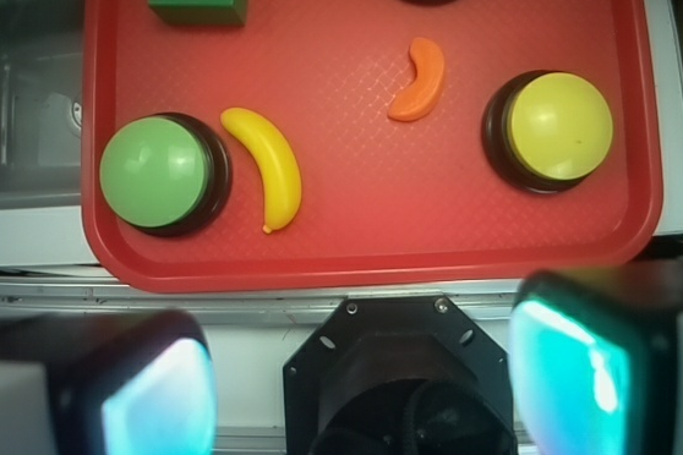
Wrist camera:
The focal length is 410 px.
**If an object at the centre and the dark green block seen at <222, 3> were listed from right to left, would the dark green block seen at <222, 3> be listed before or after the centre object?
Options: before | after**
after

**Suppose the green button seen at <154, 160> gets bumped leftward in the photo. Does that move it toward the centre?
Options: yes | no**
no

